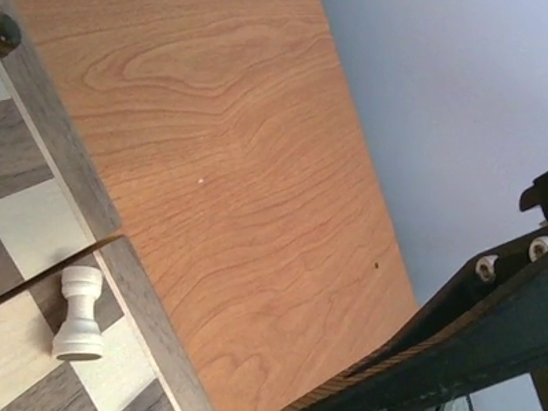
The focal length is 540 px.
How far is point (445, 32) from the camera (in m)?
0.537
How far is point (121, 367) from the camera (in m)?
0.207
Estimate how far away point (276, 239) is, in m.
0.366
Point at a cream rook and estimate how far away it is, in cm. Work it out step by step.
Pixel: (78, 313)
Endpoints: (78, 266), (78, 360)
Size in the image = 360 - 266 = 94 px
Real size ~ 3.2 cm
Distance from the camera = focal length * real size / size in the image = 540 * 3.2 / 94 = 18.4 cm
